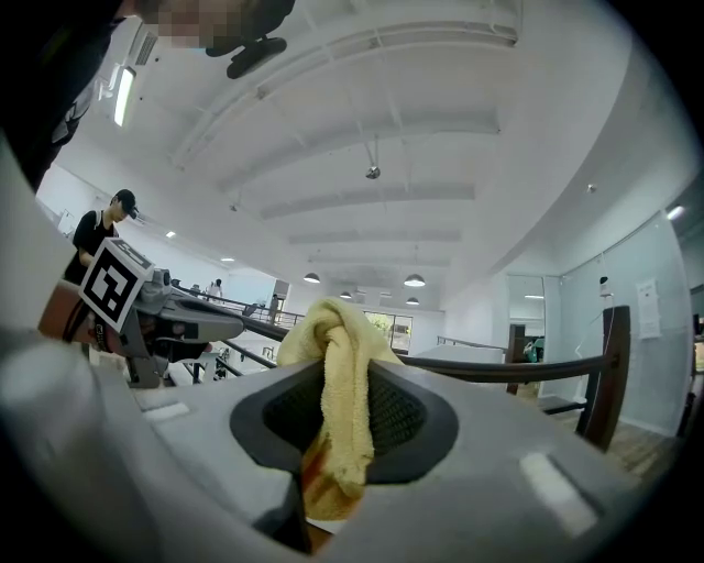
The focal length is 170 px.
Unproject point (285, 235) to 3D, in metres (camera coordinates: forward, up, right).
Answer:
(5.304, 1.430, -2.204)

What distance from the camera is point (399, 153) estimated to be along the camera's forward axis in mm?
2206

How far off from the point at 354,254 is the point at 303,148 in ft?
12.258

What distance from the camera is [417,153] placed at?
7.007 ft

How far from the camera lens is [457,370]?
1.782 feet

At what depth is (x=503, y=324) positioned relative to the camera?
2.314m

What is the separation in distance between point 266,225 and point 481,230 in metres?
5.649

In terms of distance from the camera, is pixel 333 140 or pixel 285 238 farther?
pixel 285 238

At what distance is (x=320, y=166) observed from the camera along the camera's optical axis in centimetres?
269.3

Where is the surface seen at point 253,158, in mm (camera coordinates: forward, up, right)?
(2485, 2268, -1844)

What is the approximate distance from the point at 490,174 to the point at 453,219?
60.28 inches

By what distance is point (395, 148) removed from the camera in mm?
2141

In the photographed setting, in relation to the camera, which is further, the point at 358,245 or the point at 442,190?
the point at 358,245

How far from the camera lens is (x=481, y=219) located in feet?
7.887

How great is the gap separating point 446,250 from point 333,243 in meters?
3.384

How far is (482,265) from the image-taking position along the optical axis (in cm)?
241.0

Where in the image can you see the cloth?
(342, 408)

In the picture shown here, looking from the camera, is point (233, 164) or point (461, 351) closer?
point (461, 351)
